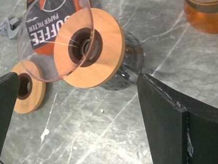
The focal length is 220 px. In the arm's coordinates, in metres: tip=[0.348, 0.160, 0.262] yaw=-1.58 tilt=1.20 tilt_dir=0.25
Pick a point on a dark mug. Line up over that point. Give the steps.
Dark mug: pixel (130, 59)
Going straight down, the gripper lands at: (169, 94)
Gap right in the image: about -0.044 m
Gap up in the image: about 0.055 m
Image right, in the arm's axes = (cos(yaw), sin(yaw)) = (cos(-1.58), sin(-1.58)) = (-0.009, -1.000)
Image up, in the arm's axes = (-sin(yaw), cos(yaw)) = (1.000, -0.009)
Move = gap right * image right + gap up * image up = -0.044 * (-0.009, -1.000) + 0.055 * (1.000, -0.009) = (0.055, 0.044) m
New position = tip + move = (0.348, 0.160) + (0.055, 0.044) = (0.403, 0.204) m
Distance to move = sqrt(0.055^2 + 0.044^2) = 0.070 m
Already lined up (within 0.02 m)? 0.070 >= 0.02, so no
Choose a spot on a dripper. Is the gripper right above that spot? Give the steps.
Dripper: pixel (98, 56)
Going straight down, the gripper lands at: (169, 94)
Gap right in the image: about -0.066 m
Gap up in the image: about 0.049 m
Image right, in the arm's axes = (cos(yaw), sin(yaw)) = (cos(-1.58), sin(-1.58)) = (-0.009, -1.000)
Image up, in the arm's axes = (-sin(yaw), cos(yaw)) = (1.000, -0.009)
Move = gap right * image right + gap up * image up = -0.066 * (-0.009, -1.000) + 0.049 * (1.000, -0.009) = (0.050, 0.066) m
New position = tip + move = (0.348, 0.160) + (0.050, 0.066) = (0.398, 0.226) m
Distance to move = sqrt(0.050^2 + 0.066^2) = 0.083 m
Lined up (within 0.02 m)? 0.083 >= 0.02, so no
